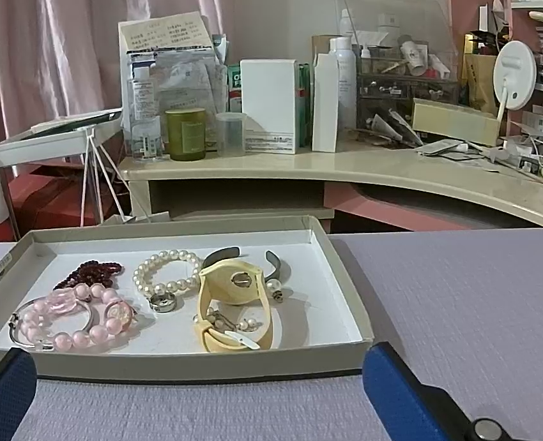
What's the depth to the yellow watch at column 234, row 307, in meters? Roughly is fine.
0.29 meters

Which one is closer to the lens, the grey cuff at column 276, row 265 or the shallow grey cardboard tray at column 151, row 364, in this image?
the shallow grey cardboard tray

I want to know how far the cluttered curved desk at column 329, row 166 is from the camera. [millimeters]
711 millimeters

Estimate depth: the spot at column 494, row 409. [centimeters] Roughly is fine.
19 centimeters

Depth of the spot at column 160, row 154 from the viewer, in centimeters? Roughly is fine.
73 centimeters

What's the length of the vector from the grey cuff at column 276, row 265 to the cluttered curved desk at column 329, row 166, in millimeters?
407 millimeters

